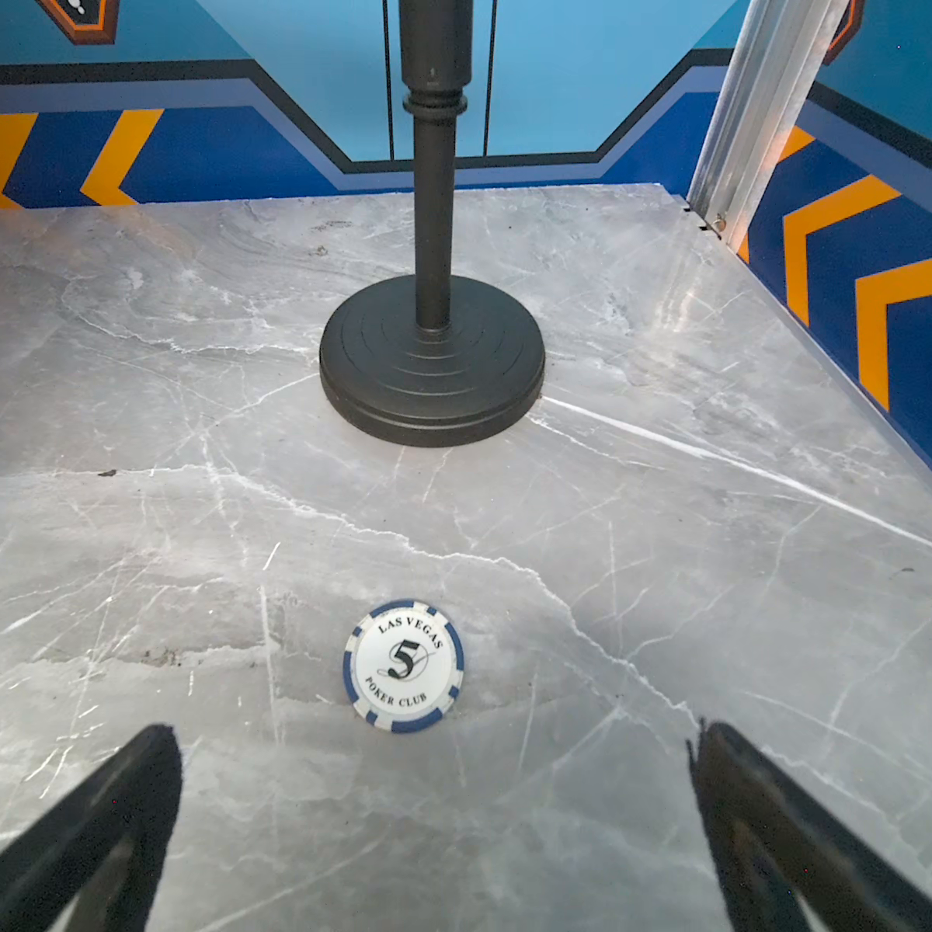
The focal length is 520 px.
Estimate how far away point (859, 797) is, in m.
0.15
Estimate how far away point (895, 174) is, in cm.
30.4
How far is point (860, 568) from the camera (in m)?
0.20
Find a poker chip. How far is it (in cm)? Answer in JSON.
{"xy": [404, 652], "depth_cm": 17.4}
